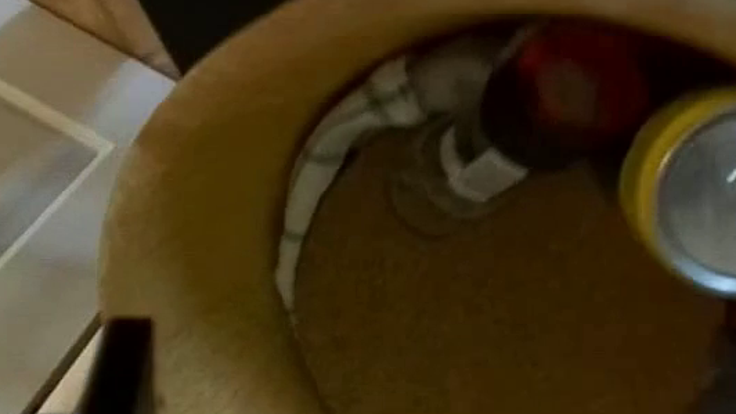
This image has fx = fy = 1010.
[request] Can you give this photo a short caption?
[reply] A blurry view down into a round, tan-rimmed container with a yellow-edged can and other items inside.
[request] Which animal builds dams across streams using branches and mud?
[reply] The beaver
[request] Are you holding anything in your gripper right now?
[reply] I can't see anything clearly held in my gripper in this view.
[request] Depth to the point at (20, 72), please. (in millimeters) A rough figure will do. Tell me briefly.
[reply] 1109 millimeters.
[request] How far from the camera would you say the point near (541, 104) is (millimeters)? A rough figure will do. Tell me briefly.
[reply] Looks like 349 millimeters.
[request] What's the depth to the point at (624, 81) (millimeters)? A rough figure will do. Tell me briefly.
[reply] 338 millimeters or so.
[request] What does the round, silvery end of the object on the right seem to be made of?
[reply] It seems to be made of shiny metal, like the end of a drink can.
